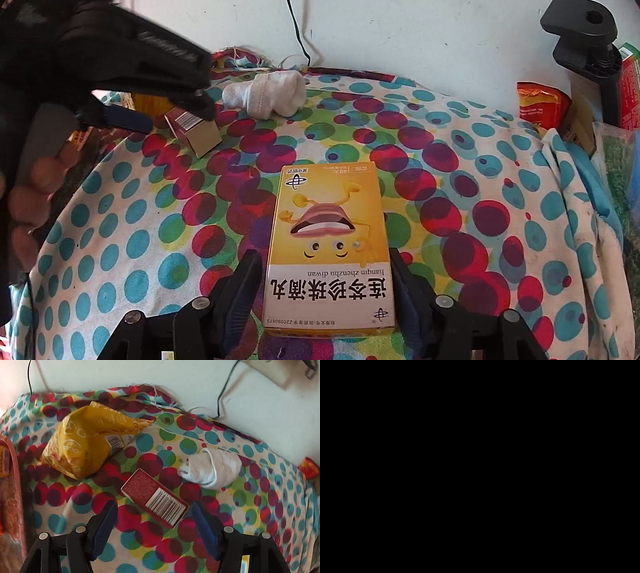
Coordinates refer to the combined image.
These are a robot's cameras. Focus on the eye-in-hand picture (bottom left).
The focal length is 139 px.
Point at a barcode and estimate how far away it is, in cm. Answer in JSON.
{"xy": [155, 498], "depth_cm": 12.3}
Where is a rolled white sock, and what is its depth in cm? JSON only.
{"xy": [213, 467], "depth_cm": 13.3}
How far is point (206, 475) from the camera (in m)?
0.131
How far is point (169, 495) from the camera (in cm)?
12.5
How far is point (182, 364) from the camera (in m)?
0.135
